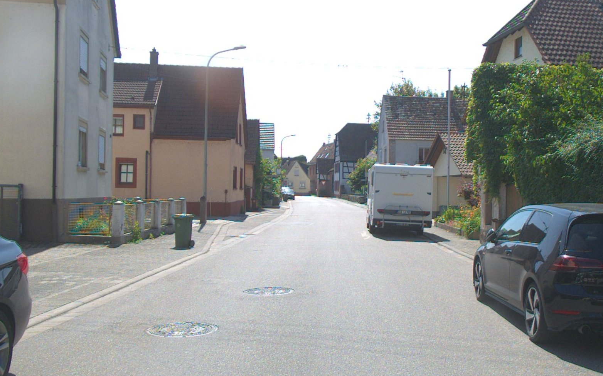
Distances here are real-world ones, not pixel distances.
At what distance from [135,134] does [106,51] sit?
13.7 meters

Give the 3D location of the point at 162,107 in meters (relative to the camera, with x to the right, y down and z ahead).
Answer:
(-8.40, -4.63, 38.14)

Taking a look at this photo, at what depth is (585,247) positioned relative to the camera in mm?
6069

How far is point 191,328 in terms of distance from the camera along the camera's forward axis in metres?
7.26

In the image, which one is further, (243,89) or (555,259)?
(243,89)

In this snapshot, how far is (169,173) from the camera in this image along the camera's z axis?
121 feet

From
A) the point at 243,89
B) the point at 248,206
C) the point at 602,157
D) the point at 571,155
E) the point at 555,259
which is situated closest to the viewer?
the point at 555,259

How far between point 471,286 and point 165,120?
29.6m

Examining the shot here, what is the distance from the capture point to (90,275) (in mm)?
11786

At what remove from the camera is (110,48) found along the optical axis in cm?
2411

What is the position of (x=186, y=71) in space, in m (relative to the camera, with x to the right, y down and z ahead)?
(-7.31, -7.13, 40.04)

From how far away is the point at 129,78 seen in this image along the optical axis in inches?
1552

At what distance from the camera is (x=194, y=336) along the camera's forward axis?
6.96 meters

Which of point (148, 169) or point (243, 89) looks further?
point (243, 89)

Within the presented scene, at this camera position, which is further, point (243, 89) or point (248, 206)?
point (248, 206)

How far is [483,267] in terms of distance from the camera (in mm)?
9168

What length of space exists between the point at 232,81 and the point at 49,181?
23356mm

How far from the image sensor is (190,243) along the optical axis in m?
18.5

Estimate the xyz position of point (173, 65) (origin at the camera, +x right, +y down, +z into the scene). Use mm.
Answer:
(-8138, -7443, 40076)

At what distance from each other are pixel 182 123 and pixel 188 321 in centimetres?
3080

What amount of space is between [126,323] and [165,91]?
108ft

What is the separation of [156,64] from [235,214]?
405 inches

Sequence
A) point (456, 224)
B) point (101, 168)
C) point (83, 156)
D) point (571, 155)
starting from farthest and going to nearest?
1. point (456, 224)
2. point (101, 168)
3. point (83, 156)
4. point (571, 155)
